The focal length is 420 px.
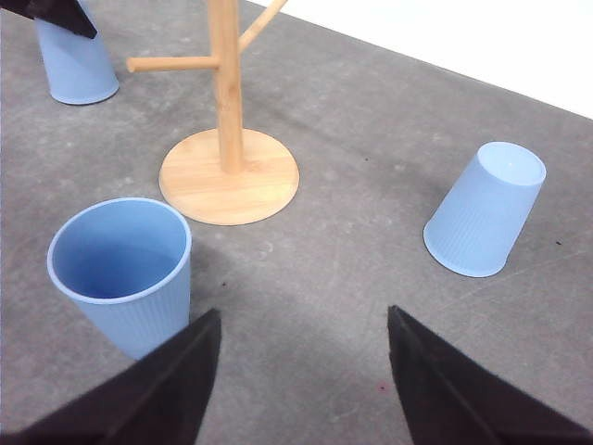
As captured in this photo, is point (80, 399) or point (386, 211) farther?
point (386, 211)

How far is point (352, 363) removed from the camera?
0.334 metres

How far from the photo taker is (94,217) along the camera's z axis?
283 mm

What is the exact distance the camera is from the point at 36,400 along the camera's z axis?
296mm

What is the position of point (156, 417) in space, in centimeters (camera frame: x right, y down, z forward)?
(-2.8, 3.7, 8.0)

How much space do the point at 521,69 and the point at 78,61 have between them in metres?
0.606

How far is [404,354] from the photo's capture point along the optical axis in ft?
0.356

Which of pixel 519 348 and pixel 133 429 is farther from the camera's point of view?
pixel 519 348

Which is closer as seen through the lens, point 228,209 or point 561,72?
point 228,209

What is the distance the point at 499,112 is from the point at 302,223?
36.5cm

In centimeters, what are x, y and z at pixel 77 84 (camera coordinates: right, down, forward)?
(-27.6, -16.6, 51.2)

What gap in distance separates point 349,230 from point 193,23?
496mm

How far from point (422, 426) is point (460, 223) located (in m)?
0.302

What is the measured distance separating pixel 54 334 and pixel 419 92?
543 millimetres

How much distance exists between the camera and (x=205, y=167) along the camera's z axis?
0.452 meters

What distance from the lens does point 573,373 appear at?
345mm

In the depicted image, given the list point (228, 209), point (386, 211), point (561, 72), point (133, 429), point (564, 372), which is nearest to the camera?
point (133, 429)

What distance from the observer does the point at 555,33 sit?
57.9 cm

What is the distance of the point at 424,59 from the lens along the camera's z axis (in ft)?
2.264

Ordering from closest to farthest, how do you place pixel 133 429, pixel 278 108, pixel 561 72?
pixel 133 429 < pixel 278 108 < pixel 561 72

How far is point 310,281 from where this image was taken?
38.3 cm

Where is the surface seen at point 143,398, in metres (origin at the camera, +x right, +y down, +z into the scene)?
(-0.030, 0.032, 0.077)

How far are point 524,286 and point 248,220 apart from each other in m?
0.273
